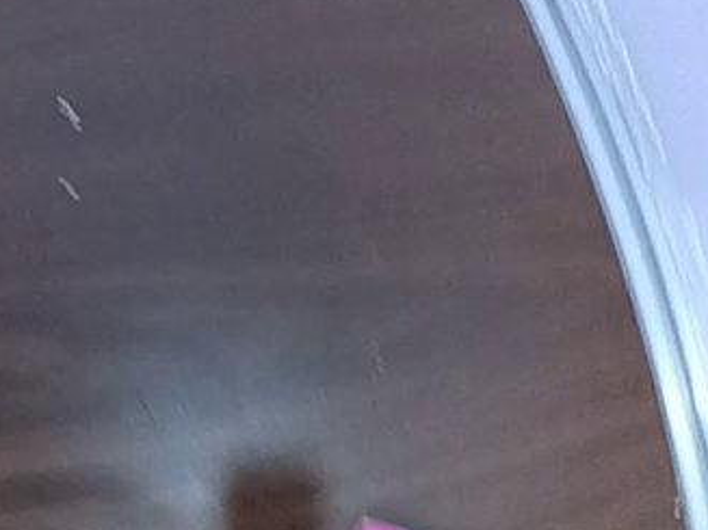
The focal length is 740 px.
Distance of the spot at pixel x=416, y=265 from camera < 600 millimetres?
Yes.
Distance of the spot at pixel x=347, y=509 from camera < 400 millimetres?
Yes.
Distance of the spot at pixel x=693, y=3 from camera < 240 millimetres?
No.
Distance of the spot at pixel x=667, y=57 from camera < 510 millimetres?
Yes.
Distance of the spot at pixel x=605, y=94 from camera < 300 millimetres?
No.
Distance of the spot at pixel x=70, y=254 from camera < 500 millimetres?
Yes.
